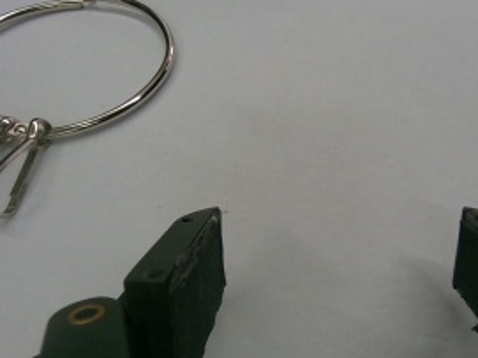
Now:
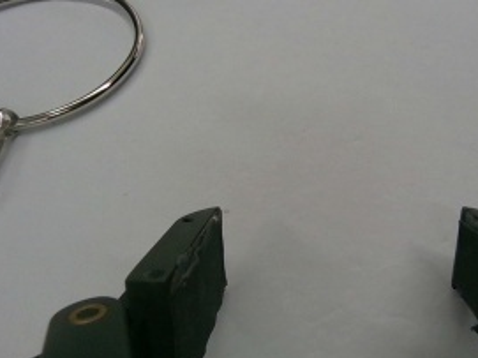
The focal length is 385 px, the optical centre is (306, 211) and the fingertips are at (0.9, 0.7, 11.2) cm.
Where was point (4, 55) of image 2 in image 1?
[36, 64]
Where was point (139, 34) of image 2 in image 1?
[170, 46]
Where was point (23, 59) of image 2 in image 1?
[55, 68]
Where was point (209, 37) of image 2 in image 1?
[238, 51]
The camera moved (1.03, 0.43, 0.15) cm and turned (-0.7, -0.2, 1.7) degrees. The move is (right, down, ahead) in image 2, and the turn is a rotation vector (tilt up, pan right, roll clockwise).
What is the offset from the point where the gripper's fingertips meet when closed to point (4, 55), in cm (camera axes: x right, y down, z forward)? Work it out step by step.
Match in image 1: (36, 64)
Lens distortion: small
With the camera's turn undone = (36, 64) rotated by (0.7, 0.2, -1.7) degrees = (32, 67)
Shift in x = 32 − 4 = 28 px
Pixels from centre = 32 − 306 = -274 px
Depth = (focal length × move right − pixels from centre × move ahead) ÷ shift = (385 × 1.03 − (-274) × 0.15) ÷ 28 = (396.55 − (-41.1)) ÷ 28 = 437.65 ÷ 28 = 15.6 cm
Right of the camera ≈ -12.4 cm
Down from the camera ≈ -6.4 cm
From the fingertips = (right, down, depth) − fingertips = (-12.4, -6.4, 15.6) − (0.9, 0.7, 11.2) = (-13.3, -7.1, 4.4) cm
Between the fingers? no
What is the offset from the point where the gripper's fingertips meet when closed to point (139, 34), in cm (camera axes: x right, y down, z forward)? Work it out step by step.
Match in image 1: (170, 46)
Lens distortion: small
With the camera's turn undone = (170, 46) rotated by (0.7, 0.2, -1.7) degrees = (166, 45)
Shift in x = 166 − 139 = 27 px
Pixels from centre = 166 − 306 = -140 px
Depth = (focal length × move right − pixels from centre × move ahead) ÷ shift = (385 × 1.03 − (-140) × 0.15) ÷ 27 = (396.55 − (-21)) ÷ 27 = 417.55 ÷ 27 = 15.5 cm
Right of the camera = (x − centre x) × depth ÷ focal length = (139 − 306) × 15.5 ÷ 385 = -6.7 cm
Down from the camera = (y − centre y) × depth ÷ focal length = (34 − 211) × 15.5 ÷ 385 = -7.1 cm
From the fingertips = (right, down, depth) − fingertips = (-6.7, -7.1, 15.5) − (0.9, 0.7, 11.2) = (-7.6, -7.8, 4.3) cm
Between the fingers? no
